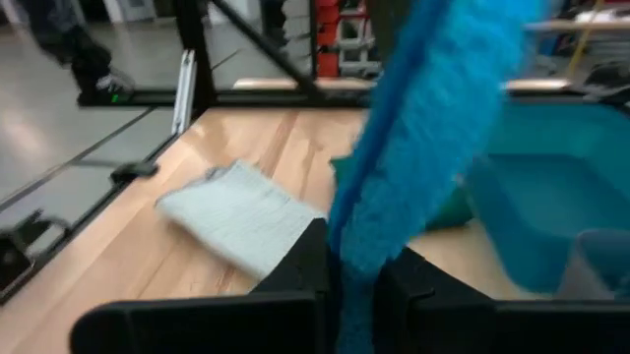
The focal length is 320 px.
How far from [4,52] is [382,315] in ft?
20.879

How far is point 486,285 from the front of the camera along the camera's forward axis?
26.6cm

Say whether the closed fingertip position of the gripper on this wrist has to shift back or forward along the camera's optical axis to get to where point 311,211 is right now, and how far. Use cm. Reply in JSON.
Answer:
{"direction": "forward", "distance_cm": 21.4}

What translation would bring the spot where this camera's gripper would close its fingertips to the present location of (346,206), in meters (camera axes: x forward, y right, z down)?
(-0.033, -0.003, -0.012)

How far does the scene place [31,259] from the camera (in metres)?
0.287

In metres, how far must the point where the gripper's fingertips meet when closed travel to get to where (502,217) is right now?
0.227

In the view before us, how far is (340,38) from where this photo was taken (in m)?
2.238

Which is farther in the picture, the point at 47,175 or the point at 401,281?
the point at 47,175

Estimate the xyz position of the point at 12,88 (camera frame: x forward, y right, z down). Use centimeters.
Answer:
(348.7, -336.6, -98.8)

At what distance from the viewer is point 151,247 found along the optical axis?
0.316 m

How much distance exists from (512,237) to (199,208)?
0.290 meters

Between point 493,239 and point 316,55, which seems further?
point 316,55

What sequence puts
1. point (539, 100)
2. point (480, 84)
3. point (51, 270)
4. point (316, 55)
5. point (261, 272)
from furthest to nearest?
point (316, 55), point (539, 100), point (51, 270), point (261, 272), point (480, 84)

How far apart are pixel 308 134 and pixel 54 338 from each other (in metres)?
0.387

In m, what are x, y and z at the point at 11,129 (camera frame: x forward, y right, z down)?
(2.631, -2.550, -0.409)

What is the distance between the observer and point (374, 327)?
0.267ft

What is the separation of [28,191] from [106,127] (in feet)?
2.958

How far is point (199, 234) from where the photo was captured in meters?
0.300

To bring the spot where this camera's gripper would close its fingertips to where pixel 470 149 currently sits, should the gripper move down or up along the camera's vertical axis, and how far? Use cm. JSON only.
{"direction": "up", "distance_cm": 2.4}

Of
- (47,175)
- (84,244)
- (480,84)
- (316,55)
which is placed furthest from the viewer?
(316,55)

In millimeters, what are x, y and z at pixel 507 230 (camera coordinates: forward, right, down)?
(269, 162, 45)

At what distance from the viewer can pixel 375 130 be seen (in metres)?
0.068

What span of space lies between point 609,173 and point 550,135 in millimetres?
79

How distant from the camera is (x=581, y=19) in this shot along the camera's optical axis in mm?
1737

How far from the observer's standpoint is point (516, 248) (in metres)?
0.255

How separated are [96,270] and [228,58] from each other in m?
3.594

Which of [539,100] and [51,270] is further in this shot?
[539,100]
